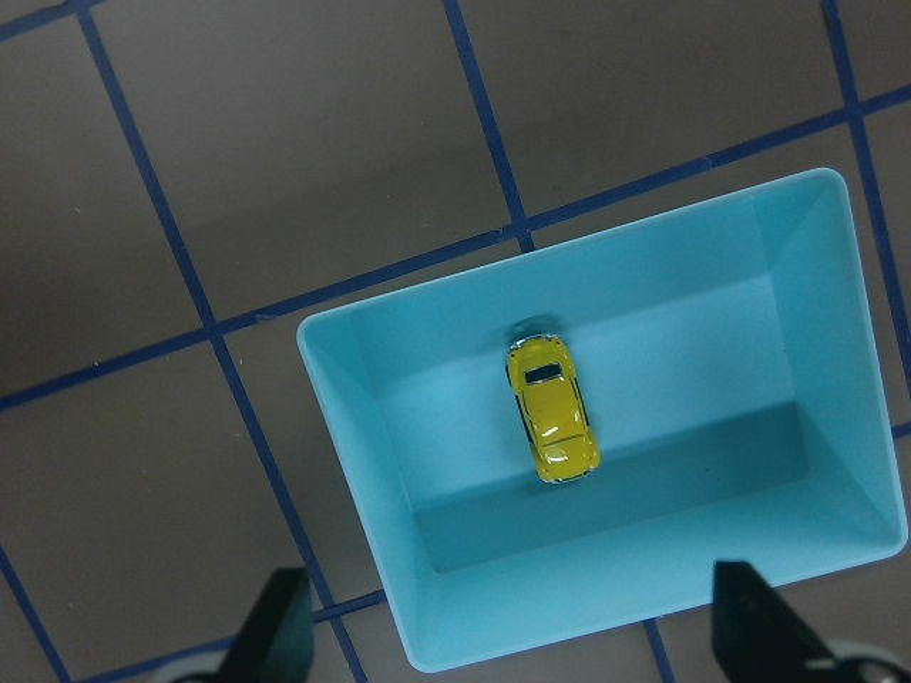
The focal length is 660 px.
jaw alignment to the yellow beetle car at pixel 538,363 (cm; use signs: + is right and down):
(4.2, -1.5)
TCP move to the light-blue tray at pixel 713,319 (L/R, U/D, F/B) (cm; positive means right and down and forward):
(17.1, -4.5, 32.0)
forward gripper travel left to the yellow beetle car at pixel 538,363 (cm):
29.9
